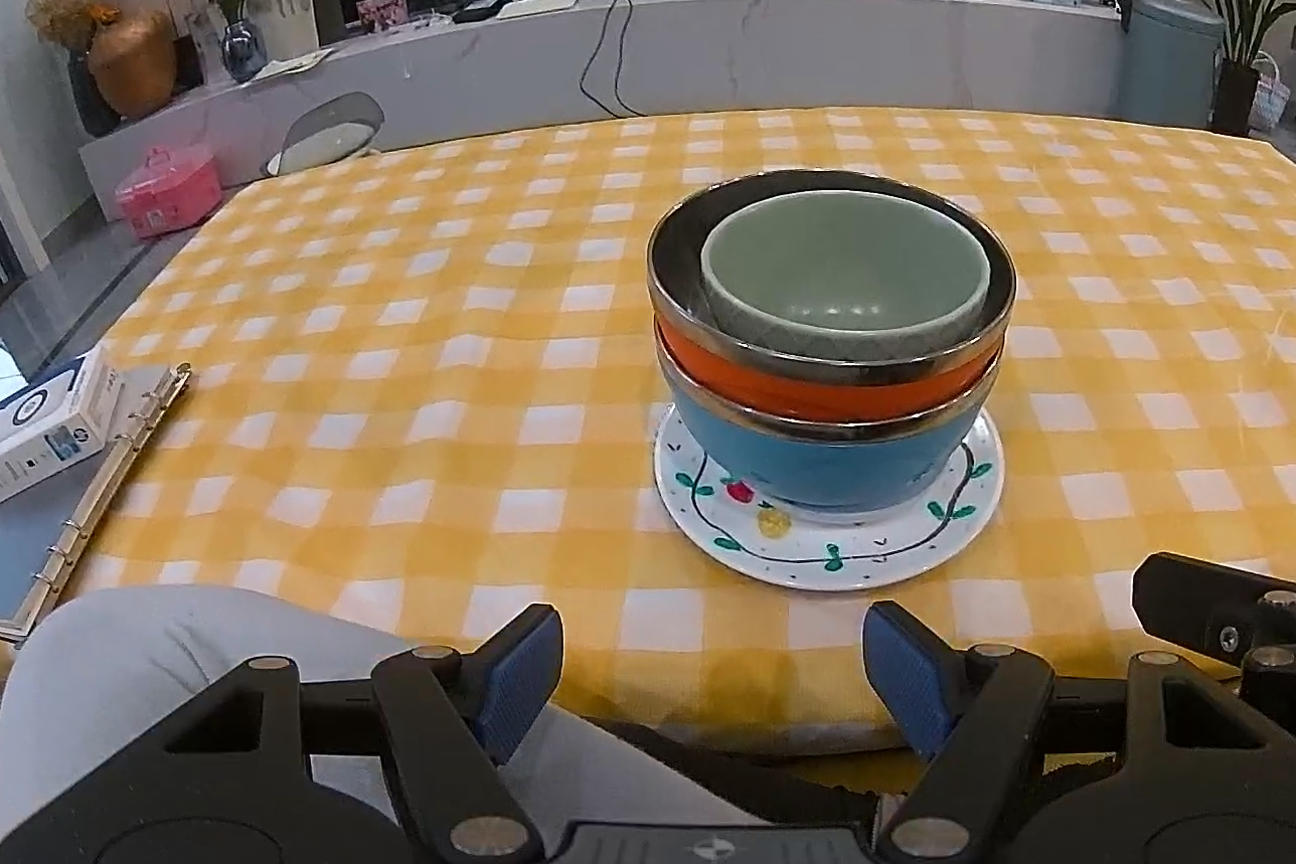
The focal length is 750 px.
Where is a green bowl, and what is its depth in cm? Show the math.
Pixel: (817, 274)
Edge pixels: (701, 256), (985, 294)
Span in the image = √((985 - 701)² + (294 - 256)²) = 287 px
Actual span ≈ 9.3 cm
Depth = focal length · actual span / span in the image = 750 · 9.3 / 287 = 24.3 cm
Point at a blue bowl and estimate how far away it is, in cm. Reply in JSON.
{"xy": [839, 469], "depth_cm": 23.5}
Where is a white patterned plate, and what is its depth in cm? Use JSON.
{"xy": [784, 546], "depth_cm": 27.1}
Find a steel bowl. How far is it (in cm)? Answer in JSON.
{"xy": [677, 237], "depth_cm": 24.6}
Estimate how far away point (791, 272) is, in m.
0.247
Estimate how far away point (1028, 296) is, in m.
0.390
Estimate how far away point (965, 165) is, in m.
0.518
